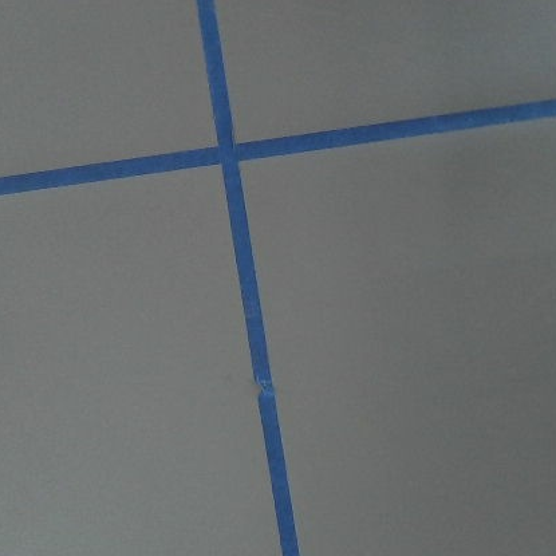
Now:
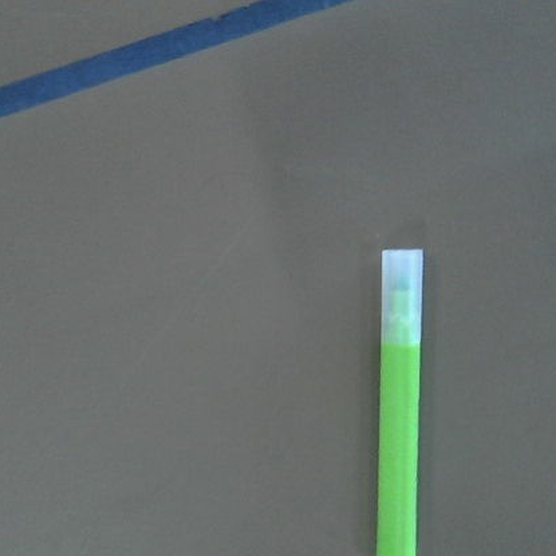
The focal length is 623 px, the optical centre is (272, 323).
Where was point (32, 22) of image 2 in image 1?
[521, 70]
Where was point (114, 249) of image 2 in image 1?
[534, 218]
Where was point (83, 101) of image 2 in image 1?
[539, 122]
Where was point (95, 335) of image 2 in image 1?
[508, 270]
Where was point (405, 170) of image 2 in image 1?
out of view
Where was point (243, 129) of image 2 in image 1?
out of view
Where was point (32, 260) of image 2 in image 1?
[483, 214]
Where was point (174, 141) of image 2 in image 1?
out of view
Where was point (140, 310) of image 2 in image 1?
[539, 260]
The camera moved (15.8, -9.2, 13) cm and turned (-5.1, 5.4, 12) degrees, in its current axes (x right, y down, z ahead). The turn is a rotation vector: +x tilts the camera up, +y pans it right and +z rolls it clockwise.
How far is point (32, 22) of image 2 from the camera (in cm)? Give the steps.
Match in image 1: (521, 70)
Lens distortion: small
With the camera's turn undone = (521, 70) rotated by (5.1, -5.4, -12) degrees = (401, -30)
Parallax in x = 401 − 32 = 369 px
Pixels from centre = 401 − 272 = 129 px
Depth = (focal length × move right − pixels from centre × move ahead) ÷ parallax = (623 × 15.8 − 129 × 13) ÷ 369 = (9843.4 − 1677) ÷ 369 = 8166.4 ÷ 369 = 22.1 cm
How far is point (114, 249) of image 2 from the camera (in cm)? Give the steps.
Match in image 1: (534, 218)
Lens distortion: small
With the camera's turn undone = (534, 218) rotated by (5.1, -5.4, -12) degrees = (440, 119)
Parallax in x = 440 − 114 = 326 px
Pixels from centre = 440 − 272 = 168 px
Depth = (focal length × move right − pixels from centre × move ahead) ÷ parallax = (623 × 15.8 − 168 × 13) ÷ 326 = (9843.4 − 2184) ÷ 326 = 7659.4 ÷ 326 = 23.5 cm
